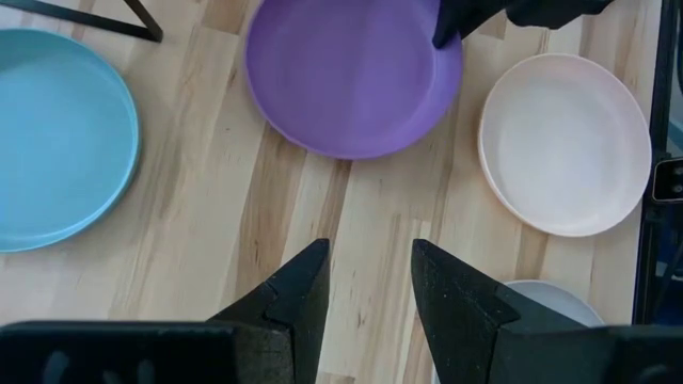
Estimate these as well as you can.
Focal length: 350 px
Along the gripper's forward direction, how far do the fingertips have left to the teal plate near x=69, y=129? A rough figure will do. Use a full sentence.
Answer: Projected onto the approach axis, the distance from the fingertips to the teal plate near x=69, y=129 comes to 205 mm.
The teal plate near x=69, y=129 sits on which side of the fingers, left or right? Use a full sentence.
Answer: Measured against the claw, the teal plate near x=69, y=129 lies left.
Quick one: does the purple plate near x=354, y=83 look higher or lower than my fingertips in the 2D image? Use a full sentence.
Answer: The purple plate near x=354, y=83 is higher in the 2D image.
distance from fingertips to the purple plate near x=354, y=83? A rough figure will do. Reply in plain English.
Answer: Straight-line range from the fingertips to the purple plate near x=354, y=83: 255 mm.
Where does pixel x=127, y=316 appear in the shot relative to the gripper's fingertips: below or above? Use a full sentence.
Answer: Pixel x=127, y=316 appears below the gripper's fingertips in the shot.
